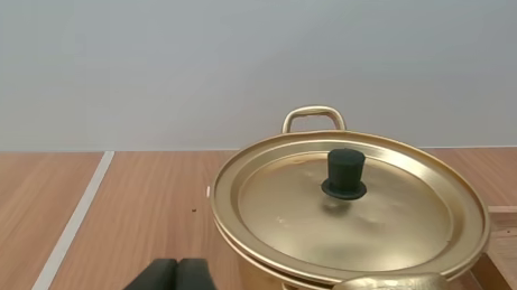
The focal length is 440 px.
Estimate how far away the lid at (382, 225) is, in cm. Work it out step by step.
Physical span ~ 16.8 cm
Opposite edges: (234, 156), (469, 266)
Span in the image = sqrt((469 - 234)**2 + (266 - 156)**2) = 259 px
Depth = focal length * physical span / span in the image = 440 * 16.8 / 259 = 28.5 cm
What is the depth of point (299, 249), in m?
0.240
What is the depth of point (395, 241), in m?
0.241
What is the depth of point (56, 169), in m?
0.467
